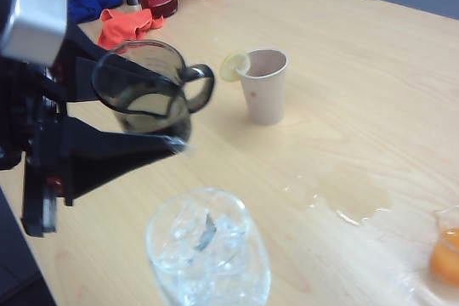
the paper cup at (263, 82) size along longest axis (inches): 4
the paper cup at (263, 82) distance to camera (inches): 21
